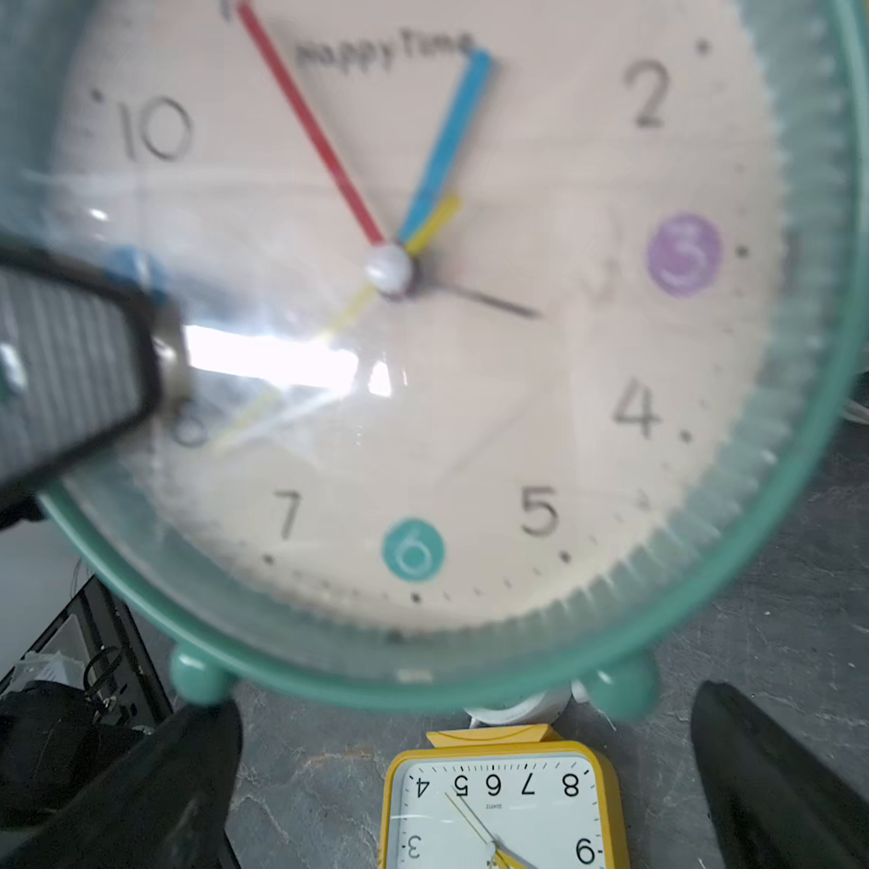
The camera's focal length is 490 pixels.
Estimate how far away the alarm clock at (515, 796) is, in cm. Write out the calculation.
Actual size ≈ 15.2 cm
Edge pixels: (384, 796), (619, 796)
Size in the image = 619 - 384 = 235 px
Distance = focal length · actual size / size in the image = 490 · 15.2 / 235 = 31.7 cm
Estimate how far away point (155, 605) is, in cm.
7.6
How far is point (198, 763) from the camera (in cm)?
8.2
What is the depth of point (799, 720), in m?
0.28
